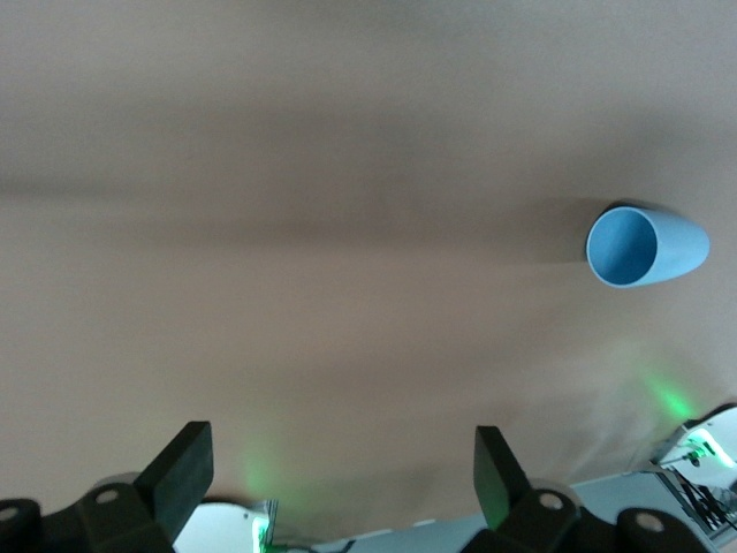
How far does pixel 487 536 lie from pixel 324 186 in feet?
0.959

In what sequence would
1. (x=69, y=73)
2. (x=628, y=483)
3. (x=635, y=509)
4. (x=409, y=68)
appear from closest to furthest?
(x=635, y=509), (x=69, y=73), (x=409, y=68), (x=628, y=483)

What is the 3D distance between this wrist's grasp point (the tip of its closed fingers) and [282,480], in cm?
49.5

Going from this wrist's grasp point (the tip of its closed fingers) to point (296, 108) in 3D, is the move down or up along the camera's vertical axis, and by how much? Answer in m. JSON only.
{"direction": "up", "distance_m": 0.180}

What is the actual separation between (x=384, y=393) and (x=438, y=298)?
0.489 ft

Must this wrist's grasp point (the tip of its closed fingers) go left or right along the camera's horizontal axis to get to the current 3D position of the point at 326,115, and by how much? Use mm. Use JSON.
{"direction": "left", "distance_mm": 22}

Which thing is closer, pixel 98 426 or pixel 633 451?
pixel 98 426

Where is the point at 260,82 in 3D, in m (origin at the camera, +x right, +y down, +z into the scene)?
(-0.072, -0.129, 0.287)

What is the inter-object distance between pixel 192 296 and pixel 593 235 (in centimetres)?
39.4

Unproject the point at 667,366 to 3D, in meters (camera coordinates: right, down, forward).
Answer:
(0.477, 0.138, 0.716)

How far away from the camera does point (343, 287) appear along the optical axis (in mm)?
416

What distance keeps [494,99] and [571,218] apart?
0.548 feet

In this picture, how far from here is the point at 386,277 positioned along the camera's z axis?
422mm

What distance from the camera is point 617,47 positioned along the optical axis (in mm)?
343

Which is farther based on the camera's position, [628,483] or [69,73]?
[628,483]

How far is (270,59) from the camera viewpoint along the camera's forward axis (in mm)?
281

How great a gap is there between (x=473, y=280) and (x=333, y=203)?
18.1 centimetres

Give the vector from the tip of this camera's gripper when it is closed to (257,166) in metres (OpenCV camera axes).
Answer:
(-0.072, -0.145, 0.157)

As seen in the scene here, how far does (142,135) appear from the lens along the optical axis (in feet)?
0.942

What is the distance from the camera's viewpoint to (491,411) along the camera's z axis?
0.641m

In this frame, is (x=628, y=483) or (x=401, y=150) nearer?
(x=401, y=150)

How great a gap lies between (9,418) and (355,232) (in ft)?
1.171

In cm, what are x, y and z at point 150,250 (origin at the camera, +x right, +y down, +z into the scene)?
(-16.9, -2.4, 33.8)

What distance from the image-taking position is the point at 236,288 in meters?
0.383

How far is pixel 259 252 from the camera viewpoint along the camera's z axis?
367 mm

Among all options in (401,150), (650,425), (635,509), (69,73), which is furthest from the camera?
(650,425)

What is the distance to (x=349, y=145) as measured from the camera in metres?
0.331
